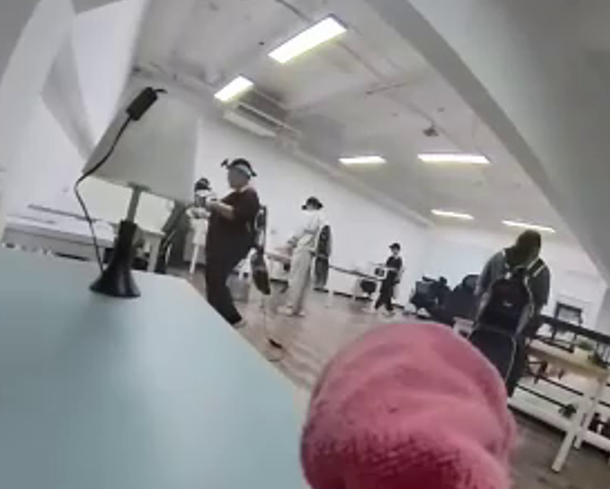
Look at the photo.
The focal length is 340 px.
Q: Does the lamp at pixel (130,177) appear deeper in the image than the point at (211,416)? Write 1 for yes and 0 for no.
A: 1
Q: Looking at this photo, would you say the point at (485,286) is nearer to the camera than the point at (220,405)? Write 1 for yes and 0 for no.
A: 0
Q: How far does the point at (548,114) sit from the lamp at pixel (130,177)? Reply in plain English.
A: The direct distance between the lamp at pixel (130,177) and the point at (548,114) works out to 2.63 m.
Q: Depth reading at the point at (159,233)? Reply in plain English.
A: The depth of the point at (159,233) is 2.69 m.
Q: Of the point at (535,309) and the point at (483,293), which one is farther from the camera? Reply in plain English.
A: Comparing the point at (535,309) and the point at (483,293), the more distant object is the point at (483,293).
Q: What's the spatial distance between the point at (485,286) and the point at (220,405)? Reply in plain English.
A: A string stretched from the point at (485,286) to the point at (220,405) would measure 2.00 m.
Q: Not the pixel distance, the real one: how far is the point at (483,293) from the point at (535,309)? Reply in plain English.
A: Between the point at (483,293) and the point at (535,309), the distance is 0.35 m.
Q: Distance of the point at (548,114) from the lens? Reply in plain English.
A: Relative to the camera, the point at (548,114) sits at a depth of 2.06 m.
